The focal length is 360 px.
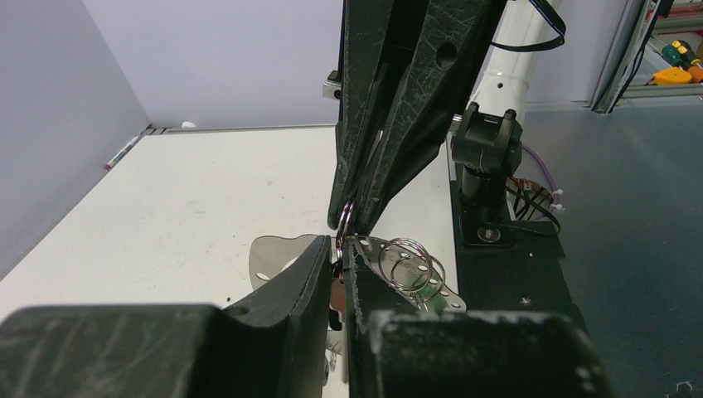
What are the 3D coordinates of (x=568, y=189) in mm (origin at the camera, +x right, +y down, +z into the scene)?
(338, -22, 549)

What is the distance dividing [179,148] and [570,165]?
777 mm

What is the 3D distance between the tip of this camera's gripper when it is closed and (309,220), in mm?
431

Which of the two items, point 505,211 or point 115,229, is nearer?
point 505,211

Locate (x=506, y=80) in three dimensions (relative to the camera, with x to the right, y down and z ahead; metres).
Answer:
(0.193, -0.151, 0.437)

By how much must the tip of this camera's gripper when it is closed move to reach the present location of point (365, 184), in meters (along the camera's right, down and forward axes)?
(0.012, -0.025, 0.000)

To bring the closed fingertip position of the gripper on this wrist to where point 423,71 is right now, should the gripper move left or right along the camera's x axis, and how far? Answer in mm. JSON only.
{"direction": "right", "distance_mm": 34}

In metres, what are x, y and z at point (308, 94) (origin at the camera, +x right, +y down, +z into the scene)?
(-0.092, -0.248, 0.811)

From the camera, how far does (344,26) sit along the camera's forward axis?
14.7 centimetres

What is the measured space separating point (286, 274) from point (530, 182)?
56.5 centimetres

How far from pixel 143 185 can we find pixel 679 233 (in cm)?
88.4

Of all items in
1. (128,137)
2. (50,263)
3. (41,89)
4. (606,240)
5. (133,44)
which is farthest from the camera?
(128,137)

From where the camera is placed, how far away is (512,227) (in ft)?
1.643

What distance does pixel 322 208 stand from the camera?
59.3cm

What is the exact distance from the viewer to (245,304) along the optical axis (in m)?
0.079

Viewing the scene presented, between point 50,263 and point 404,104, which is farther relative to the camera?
point 50,263

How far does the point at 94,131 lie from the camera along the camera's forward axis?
2.557 ft

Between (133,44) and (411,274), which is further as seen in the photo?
(133,44)

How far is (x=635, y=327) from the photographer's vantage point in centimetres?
38.5

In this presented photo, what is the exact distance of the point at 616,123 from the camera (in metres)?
0.656

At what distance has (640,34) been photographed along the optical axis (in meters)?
0.589

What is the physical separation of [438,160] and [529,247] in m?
0.229

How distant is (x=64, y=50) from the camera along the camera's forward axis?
2.307 ft

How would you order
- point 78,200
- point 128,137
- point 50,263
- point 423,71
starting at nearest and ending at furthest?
point 423,71, point 50,263, point 78,200, point 128,137

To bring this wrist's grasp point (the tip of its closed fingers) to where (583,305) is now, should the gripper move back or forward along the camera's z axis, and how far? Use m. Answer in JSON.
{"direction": "forward", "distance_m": 0.261}

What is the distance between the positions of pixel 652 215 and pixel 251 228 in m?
0.586

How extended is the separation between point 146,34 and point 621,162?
95.6cm
